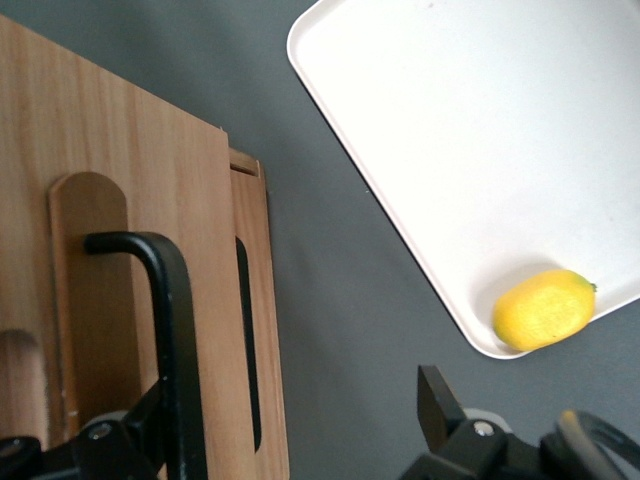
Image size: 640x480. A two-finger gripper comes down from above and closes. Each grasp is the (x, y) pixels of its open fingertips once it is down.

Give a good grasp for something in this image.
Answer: [[517, 268], [561, 342]]

